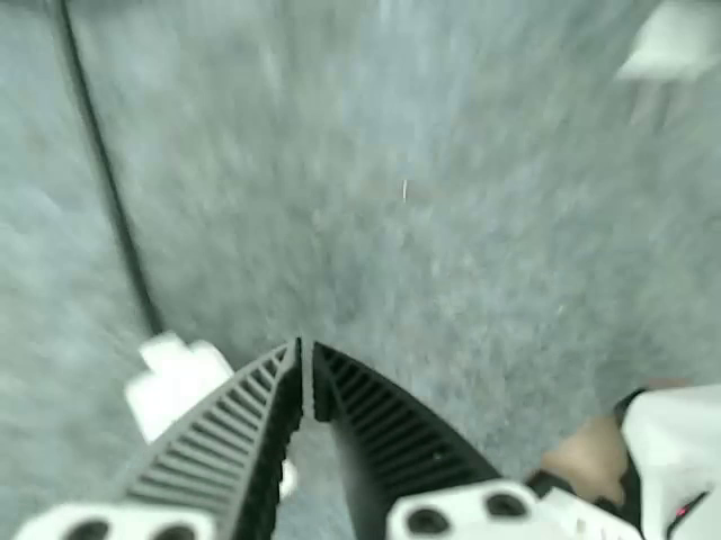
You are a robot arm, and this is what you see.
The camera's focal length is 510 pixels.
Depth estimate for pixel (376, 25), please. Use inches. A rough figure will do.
8 in.

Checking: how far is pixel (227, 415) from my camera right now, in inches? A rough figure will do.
I'd estimate 4 in.

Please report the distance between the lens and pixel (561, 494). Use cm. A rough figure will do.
About 19 cm.

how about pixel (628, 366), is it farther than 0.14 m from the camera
Yes.

